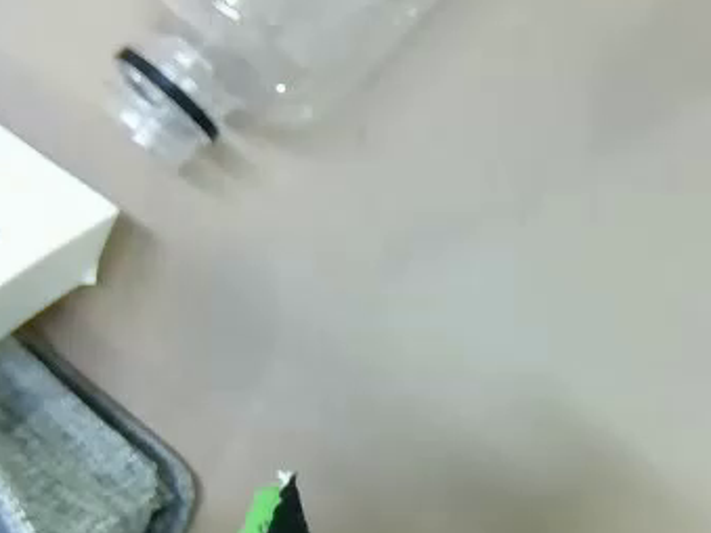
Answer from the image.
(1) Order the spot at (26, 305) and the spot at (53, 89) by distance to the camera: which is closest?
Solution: The spot at (26, 305).
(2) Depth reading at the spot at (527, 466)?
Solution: 9.6 in.
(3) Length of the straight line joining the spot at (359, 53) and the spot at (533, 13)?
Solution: 2.6 in.
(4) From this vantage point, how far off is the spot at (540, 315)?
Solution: 9.8 in.
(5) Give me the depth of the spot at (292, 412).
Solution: 9.8 in.
